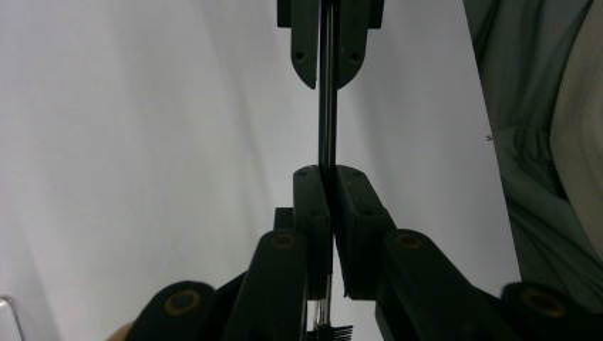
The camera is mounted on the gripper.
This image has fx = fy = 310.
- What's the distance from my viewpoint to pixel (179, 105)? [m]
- 0.187 m
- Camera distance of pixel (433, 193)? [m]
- 0.178 m
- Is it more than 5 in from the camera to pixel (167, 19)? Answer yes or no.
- Yes
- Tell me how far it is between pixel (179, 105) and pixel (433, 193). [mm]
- 160 mm
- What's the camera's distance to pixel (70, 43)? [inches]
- 7.4 in
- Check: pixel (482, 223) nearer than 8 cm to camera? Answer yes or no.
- No
